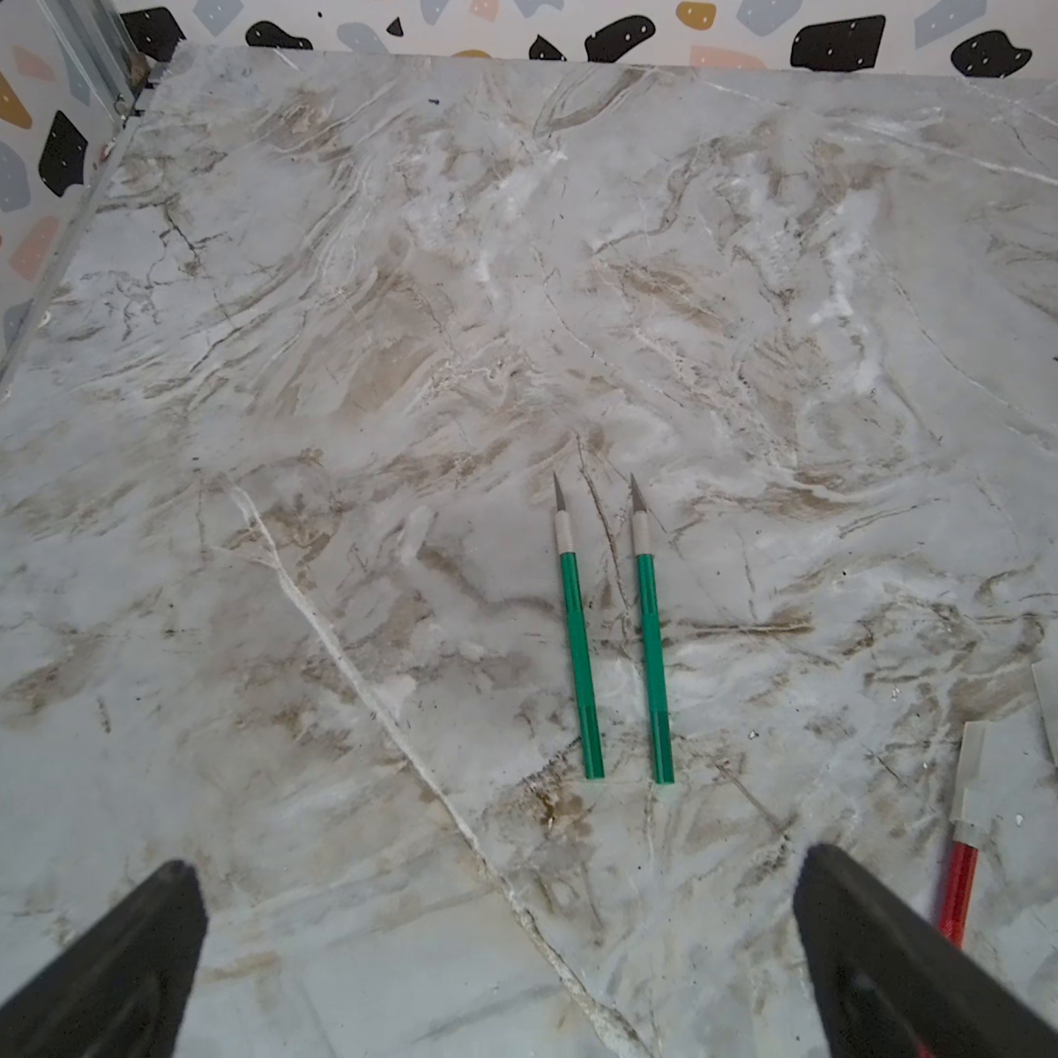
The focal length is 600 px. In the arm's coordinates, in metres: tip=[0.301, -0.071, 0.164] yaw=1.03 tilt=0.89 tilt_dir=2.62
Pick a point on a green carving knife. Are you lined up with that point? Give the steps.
Green carving knife: pixel (561, 519)
Going straight down, the gripper lands at: (500, 855)
Offset right in the picture ≈ 0.030 m
Offset up in the picture ≈ 0.136 m
Picture right, in the arm's axes = (cos(yaw), sin(yaw)) = (cos(1.03), sin(1.03)) = (0.515, 0.857)
Picture up, in the arm's axes = (-sin(yaw), cos(yaw)) = (-0.857, 0.515)
Move = offset right * picture right + offset up * picture up = 0.030 * (0.515, 0.857) + 0.136 * (-0.857, 0.515) = (-0.101, 0.096) m
New position = tip + move = (0.301, -0.071) + (-0.101, 0.096) = (0.200, 0.025) m
Length of the move = sqrt((-0.101)^2 + 0.096^2) = 0.139 m
Lined up (within 0.02 m)? 0.139 >= 0.02, so no
